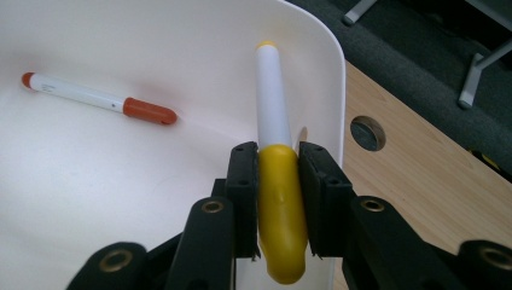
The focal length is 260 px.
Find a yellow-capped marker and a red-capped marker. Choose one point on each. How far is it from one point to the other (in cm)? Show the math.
Yellow-capped marker: pixel (281, 225), depth ≈ 8.4 cm
Red-capped marker: pixel (138, 109), depth ≈ 23.9 cm
Offset in the image plane ≈ 12.9 cm
Depth offset = 23.9 − 8.4 = 15.5 cm
Straight-line distance = √(offset in the image plane² + depth offset²) = √(12.9² + 15.5²) = 20.2 cm
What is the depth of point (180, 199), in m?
0.232
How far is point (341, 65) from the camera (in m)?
0.143
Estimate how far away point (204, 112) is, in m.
0.257
